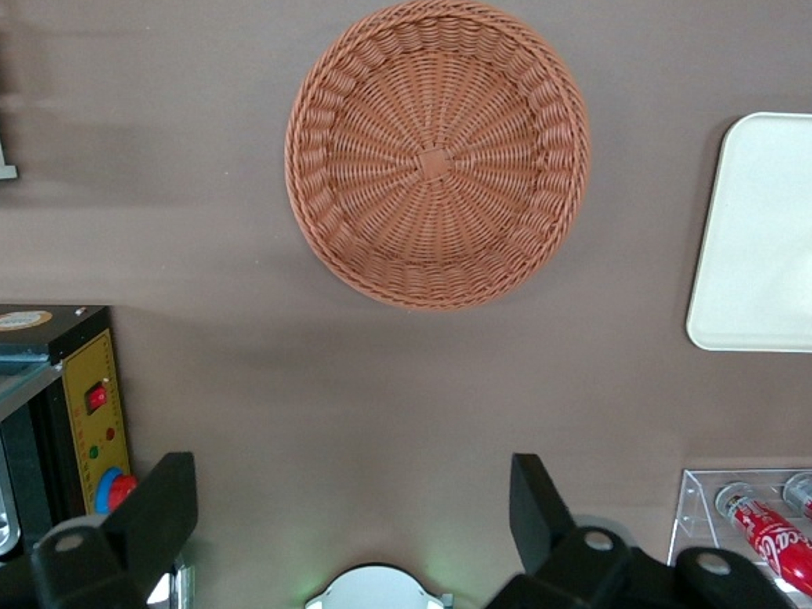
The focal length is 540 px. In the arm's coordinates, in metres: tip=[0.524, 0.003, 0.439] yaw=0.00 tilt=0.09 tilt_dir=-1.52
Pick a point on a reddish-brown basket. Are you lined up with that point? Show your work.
Reddish-brown basket: pixel (438, 138)
Where the gripper would land: (381, 239)
Gap right in the image ≈ 0.060 m
Gap up in the image ≈ 0.103 m
Image right, in the arm's axes = (cos(yaw), sin(yaw)) = (cos(0.00), sin(0.00)) = (1.000, 0.000)
Image up, in the arm's axes = (-sin(yaw), cos(yaw)) = (0.000, 1.000)
Move = gap right × image right + gap up × image up = 0.060 × (1.000, 0.000) + 0.103 × (0.000, 1.000) = (0.060, 0.103) m
New position = tip + move = (0.524, 0.003) + (0.060, 0.103) = (0.584, 0.106) m
Length of the move = √(0.060² + 0.103²) = 0.119 m
Lined up (within 0.02 m)? 0.119 ≥ 0.02, so no
